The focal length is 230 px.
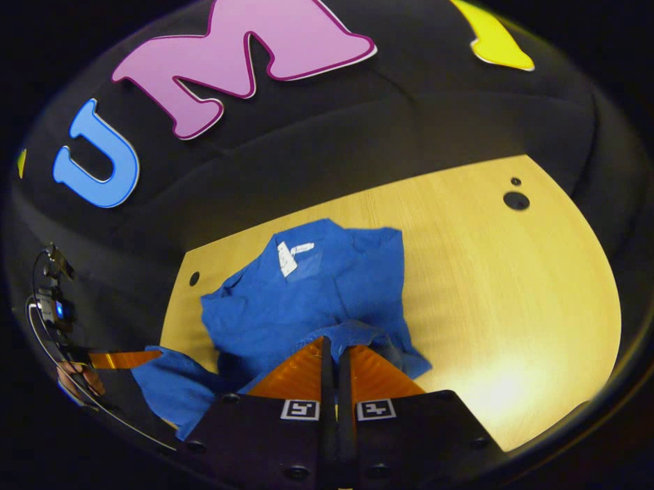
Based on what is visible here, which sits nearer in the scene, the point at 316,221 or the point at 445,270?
the point at 445,270

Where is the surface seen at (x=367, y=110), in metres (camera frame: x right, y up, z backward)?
(0.061, 0.234, -0.277)

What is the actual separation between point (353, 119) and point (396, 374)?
36.1 cm

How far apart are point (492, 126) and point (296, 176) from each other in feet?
1.36

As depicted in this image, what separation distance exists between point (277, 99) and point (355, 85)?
4.47 inches

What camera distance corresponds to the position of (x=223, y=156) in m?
0.34

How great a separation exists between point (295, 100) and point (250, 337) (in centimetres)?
46.2

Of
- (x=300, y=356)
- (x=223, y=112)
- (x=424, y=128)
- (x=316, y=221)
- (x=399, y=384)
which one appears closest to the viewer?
(x=399, y=384)

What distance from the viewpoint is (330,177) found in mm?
433

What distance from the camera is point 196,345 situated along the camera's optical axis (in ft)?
1.42

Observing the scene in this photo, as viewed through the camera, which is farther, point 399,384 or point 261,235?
point 261,235

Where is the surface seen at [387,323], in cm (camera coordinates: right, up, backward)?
(8.5, -12.4, -28.4)

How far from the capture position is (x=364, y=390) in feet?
0.25

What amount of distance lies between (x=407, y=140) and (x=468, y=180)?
0.557 ft

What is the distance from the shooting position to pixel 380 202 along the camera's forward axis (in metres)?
0.45

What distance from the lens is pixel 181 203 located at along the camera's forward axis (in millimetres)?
451

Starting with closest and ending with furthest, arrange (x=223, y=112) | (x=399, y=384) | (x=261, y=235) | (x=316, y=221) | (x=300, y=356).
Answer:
(x=399, y=384), (x=300, y=356), (x=223, y=112), (x=316, y=221), (x=261, y=235)

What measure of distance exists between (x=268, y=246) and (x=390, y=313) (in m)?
0.33

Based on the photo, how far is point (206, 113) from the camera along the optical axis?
246 millimetres

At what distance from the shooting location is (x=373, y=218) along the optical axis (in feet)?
1.41

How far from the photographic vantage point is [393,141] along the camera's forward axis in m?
0.34

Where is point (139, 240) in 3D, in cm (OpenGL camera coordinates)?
(-64.5, 2.0, -56.5)
